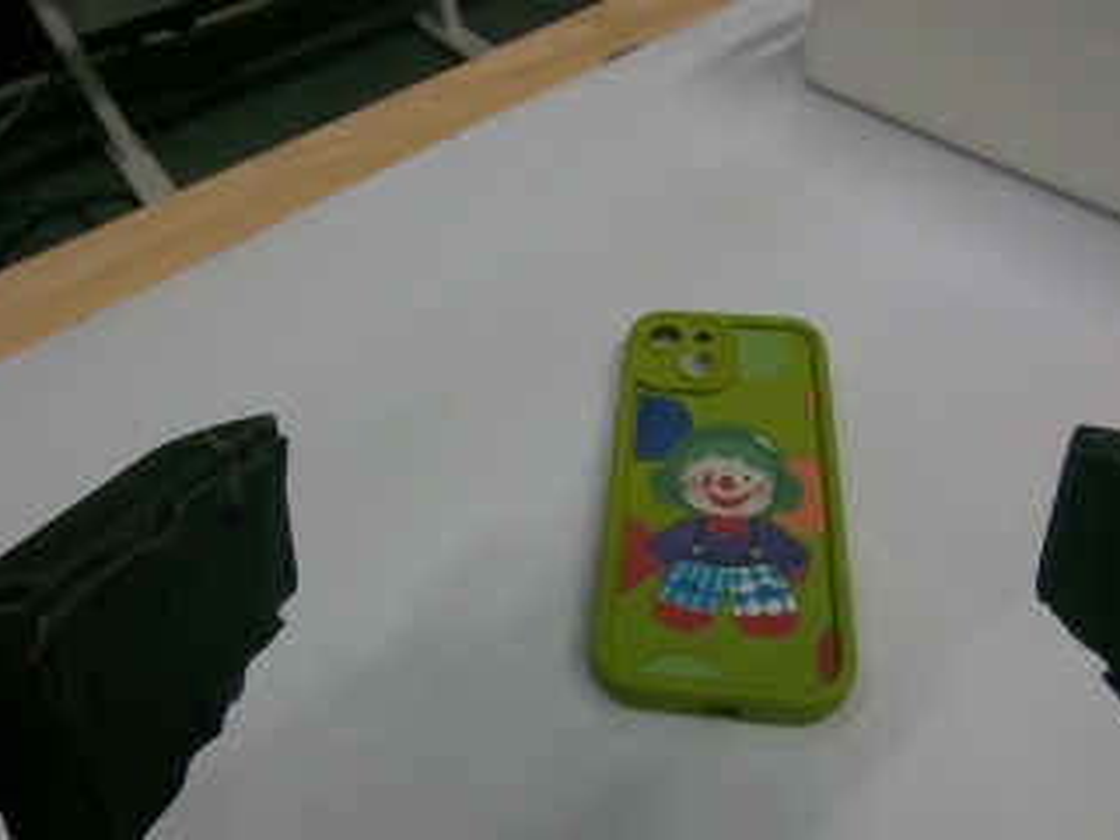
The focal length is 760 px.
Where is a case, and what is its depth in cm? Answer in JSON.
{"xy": [726, 603], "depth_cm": 22.5}
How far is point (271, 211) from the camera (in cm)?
40.9
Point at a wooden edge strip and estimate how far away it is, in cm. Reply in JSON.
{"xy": [8, 309], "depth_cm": 36.8}
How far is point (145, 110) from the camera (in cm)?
168.7
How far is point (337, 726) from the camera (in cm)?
21.9
